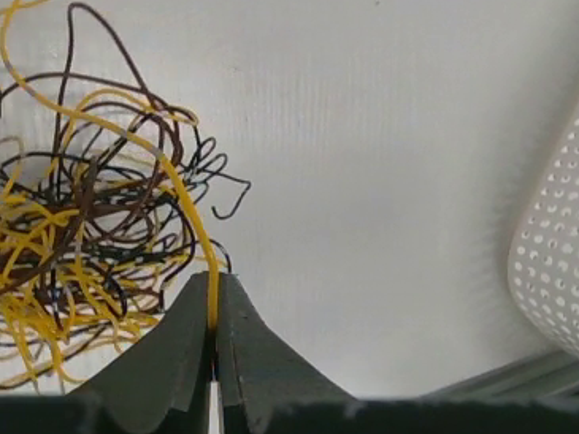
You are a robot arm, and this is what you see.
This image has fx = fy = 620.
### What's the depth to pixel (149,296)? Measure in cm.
Roughly 32.0cm.

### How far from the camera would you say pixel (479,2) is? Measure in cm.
Roughly 41.3cm.

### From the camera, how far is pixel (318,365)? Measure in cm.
Roughly 38.9cm.

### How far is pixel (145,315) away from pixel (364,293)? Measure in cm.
Roughly 14.6cm.

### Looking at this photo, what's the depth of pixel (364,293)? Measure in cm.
Roughly 40.0cm.

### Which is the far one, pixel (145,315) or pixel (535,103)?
Pixel (535,103).

